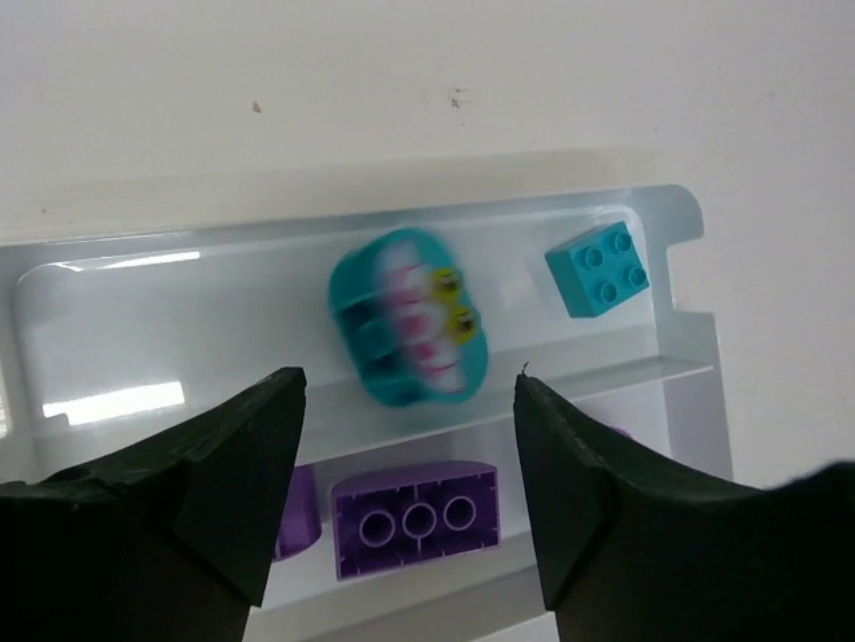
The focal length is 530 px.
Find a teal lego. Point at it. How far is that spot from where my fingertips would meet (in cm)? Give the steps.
Where the fingertips would meet: at (406, 384), depth ≈ 14.9 cm
Teal lego: at (408, 320), depth ≈ 17.8 cm
Forward = object depth − fingertip depth = 17.8 − 14.9 = 2.9 cm
Right of the fingertips ≈ -0.1 cm
Down from the fingertips ≈ -1.9 cm
Total distance = √(forward² + right² + down²) = √(2.9² + (-0.1)² + (-1.9)²) = 3.5 cm
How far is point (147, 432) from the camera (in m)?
0.186
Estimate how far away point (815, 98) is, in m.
0.285
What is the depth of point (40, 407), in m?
0.176
